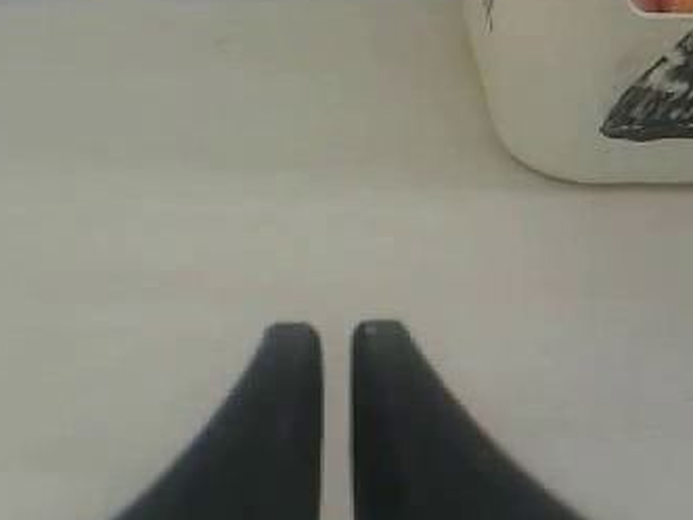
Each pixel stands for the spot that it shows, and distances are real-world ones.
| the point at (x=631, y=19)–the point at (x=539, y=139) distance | 7.8 cm |
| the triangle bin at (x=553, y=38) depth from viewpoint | 42.7 cm |
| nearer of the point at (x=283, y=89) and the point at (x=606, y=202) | the point at (x=606, y=202) |
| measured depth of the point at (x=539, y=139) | 47.2 cm |
